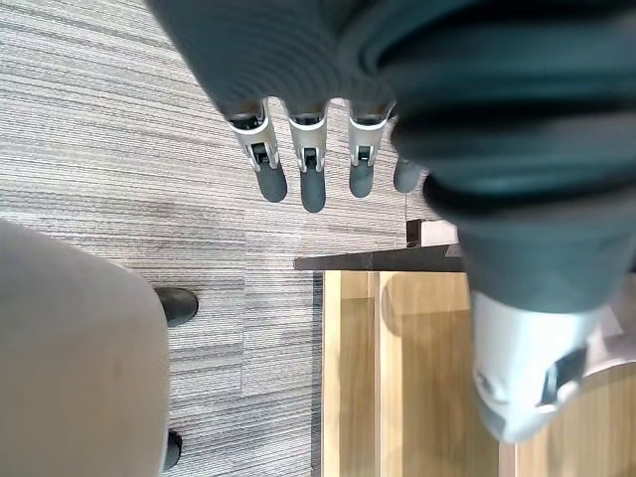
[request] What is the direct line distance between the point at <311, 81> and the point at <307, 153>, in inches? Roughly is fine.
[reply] 3 in
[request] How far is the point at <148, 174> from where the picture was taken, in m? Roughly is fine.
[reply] 0.49 m
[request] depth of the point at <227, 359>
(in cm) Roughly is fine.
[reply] 53 cm
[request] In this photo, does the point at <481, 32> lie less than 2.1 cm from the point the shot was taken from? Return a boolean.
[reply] false
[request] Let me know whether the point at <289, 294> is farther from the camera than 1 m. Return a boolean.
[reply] false
